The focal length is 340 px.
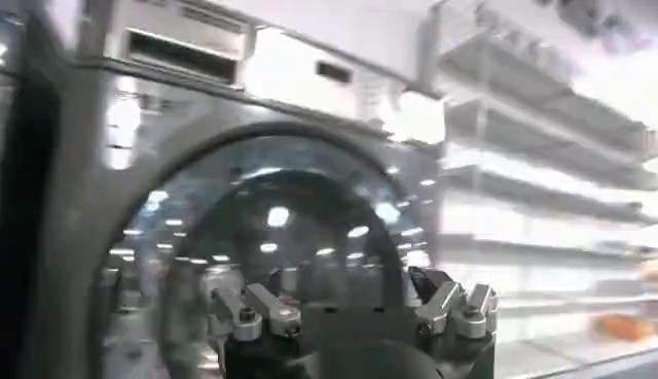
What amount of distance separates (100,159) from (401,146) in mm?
517

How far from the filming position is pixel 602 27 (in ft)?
11.003

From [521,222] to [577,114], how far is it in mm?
957

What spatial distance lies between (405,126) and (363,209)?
19.1 cm

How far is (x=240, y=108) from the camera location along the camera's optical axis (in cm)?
53.8

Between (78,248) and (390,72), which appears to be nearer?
(78,248)

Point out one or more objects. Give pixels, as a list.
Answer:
- chrome-ringed porthole (277,237)

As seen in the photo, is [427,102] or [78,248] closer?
[78,248]

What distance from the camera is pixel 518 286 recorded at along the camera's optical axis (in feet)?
7.858

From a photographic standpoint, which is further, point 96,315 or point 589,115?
point 589,115

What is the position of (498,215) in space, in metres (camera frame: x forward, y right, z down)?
(2.294, 1.116, 0.132)

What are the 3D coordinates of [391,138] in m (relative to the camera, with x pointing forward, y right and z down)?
(0.683, 0.116, -0.115)

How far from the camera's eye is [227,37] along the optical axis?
529 millimetres

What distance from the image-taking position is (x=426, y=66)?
6.460 feet

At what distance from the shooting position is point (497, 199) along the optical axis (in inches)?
89.89

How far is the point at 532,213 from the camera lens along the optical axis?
2483 millimetres

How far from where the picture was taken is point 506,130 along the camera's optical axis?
6.675 feet

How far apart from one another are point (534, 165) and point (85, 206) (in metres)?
2.725
